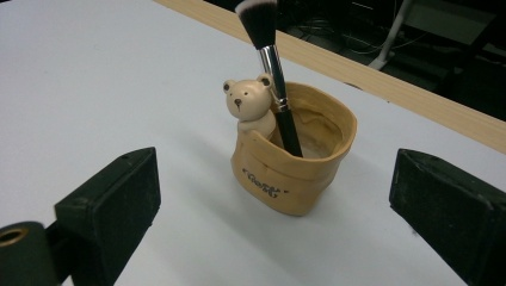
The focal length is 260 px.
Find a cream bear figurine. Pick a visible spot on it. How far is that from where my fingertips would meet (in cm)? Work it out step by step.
Where the fingertips would meet: pixel (273, 157), depth ≈ 11.2 cm
Cream bear figurine: pixel (248, 92), depth ≈ 14.9 cm
Ahead = object depth - fingertip depth = 14.9 - 11.2 = 3.7 cm
Right of the fingertips ≈ -1.1 cm
Down from the fingertips ≈ -3.5 cm
Straight-line distance = sqrt(ahead^2 + right^2 + down^2) = sqrt(3.7^2 + (-1.1)^2 + (-3.5)^2) = 5.2 cm
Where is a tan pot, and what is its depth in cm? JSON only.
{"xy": [287, 180], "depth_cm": 16.8}
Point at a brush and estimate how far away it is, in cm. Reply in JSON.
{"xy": [250, 14], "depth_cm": 16.5}
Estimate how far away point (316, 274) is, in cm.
17.9
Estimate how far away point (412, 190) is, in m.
0.081
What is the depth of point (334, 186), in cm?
22.6
